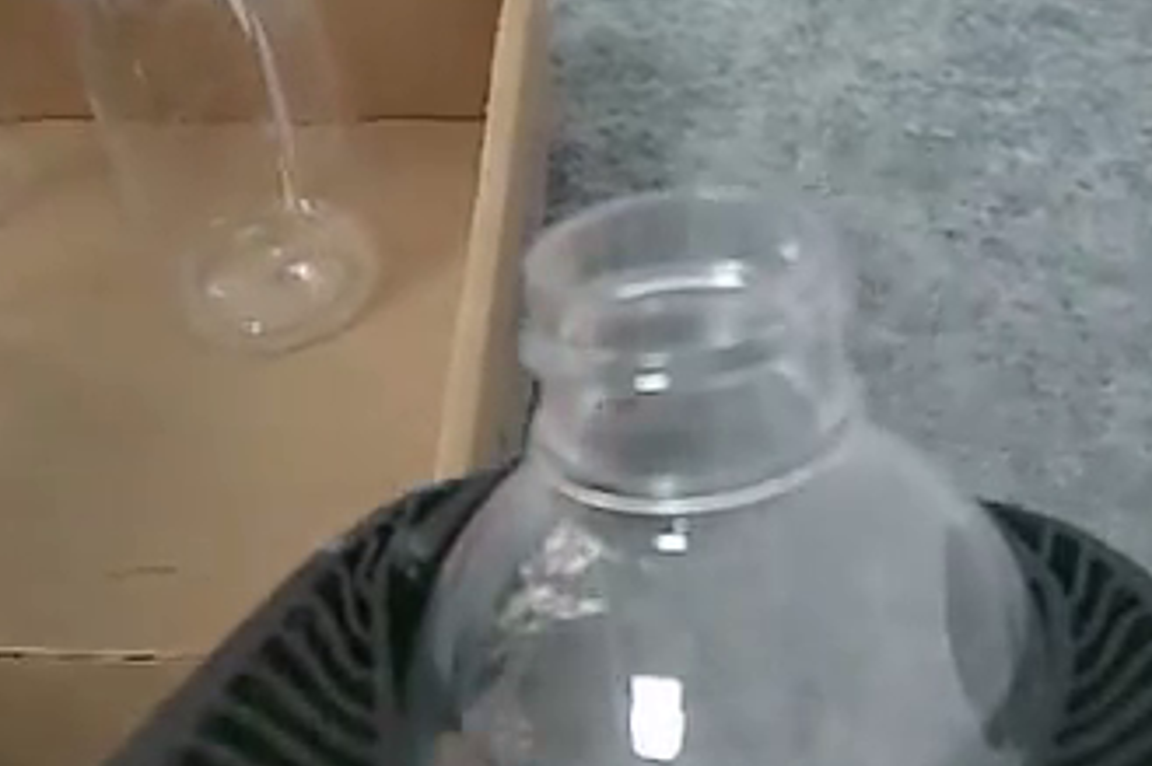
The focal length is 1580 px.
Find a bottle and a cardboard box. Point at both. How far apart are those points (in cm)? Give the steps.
Bottle: pixel (719, 704), depth ≈ 9.9 cm
Cardboard box: pixel (26, 557), depth ≈ 25.7 cm
Gap across the image ≈ 11.9 cm
Depth gap = 25.7 - 9.9 = 15.8 cm
Straight-line distance = √(gap across the image² + depth gap²) = √(11.9² + 15.8²) = 19.8 cm
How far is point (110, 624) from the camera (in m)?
0.249
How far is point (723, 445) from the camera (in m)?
0.102
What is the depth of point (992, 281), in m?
0.293
